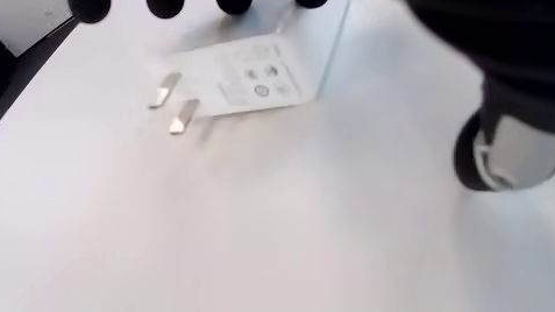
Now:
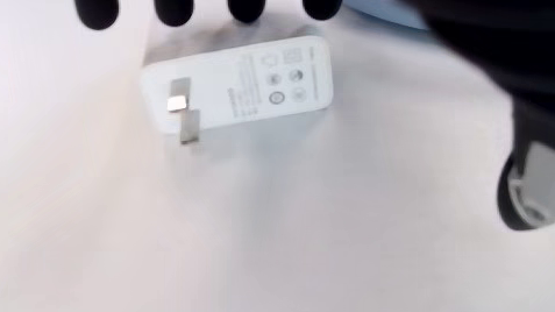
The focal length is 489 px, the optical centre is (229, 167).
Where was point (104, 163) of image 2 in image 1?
[398, 118]
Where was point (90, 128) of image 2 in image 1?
[343, 97]
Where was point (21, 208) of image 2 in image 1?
[319, 217]
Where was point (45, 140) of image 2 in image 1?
[290, 135]
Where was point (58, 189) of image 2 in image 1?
[358, 171]
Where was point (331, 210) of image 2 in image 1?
out of view
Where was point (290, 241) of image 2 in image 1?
out of view
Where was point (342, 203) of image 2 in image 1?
out of view
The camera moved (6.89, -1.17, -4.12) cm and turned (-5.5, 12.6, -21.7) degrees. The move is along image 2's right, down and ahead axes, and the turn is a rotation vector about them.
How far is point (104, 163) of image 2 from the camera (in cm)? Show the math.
Match in image 1: (398, 118)
Lens distortion: too large to triangulate
Estimated depth ≈ 17.6 cm
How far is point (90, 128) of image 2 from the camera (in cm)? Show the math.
Match in image 1: (343, 97)
Lens distortion: too large to triangulate
Estimated depth ≈ 19.4 cm
